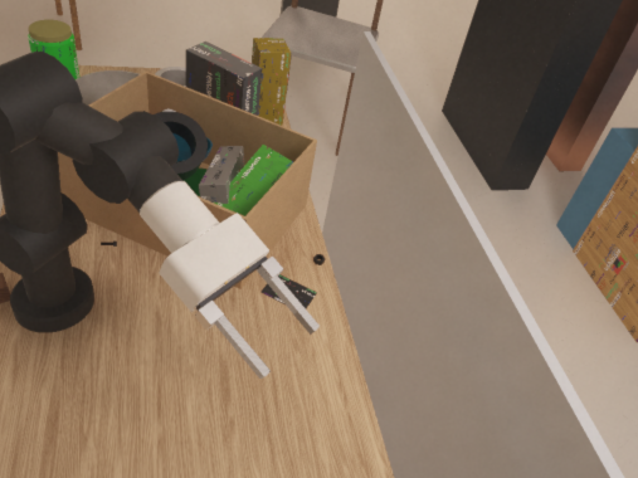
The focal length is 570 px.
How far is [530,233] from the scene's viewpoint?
7.890ft

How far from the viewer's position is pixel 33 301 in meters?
0.91

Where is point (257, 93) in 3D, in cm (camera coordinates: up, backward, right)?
(31.6, -123.6, -13.0)

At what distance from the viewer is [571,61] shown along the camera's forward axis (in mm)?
2112

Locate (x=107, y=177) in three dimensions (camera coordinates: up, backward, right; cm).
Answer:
(7.6, -72.2, -25.4)

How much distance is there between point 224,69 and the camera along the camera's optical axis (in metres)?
1.18

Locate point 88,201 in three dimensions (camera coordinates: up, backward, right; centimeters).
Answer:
(6.9, -105.8, -40.2)

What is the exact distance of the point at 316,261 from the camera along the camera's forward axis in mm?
1085

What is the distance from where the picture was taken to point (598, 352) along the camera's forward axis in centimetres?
199.8

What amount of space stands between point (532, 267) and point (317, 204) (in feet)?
3.00

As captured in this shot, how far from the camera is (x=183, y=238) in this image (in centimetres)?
71.0

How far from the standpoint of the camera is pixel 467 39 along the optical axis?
105.58 inches

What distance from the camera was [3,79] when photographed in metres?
0.63

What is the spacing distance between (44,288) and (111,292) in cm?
12.2

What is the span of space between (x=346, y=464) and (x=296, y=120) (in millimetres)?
2116
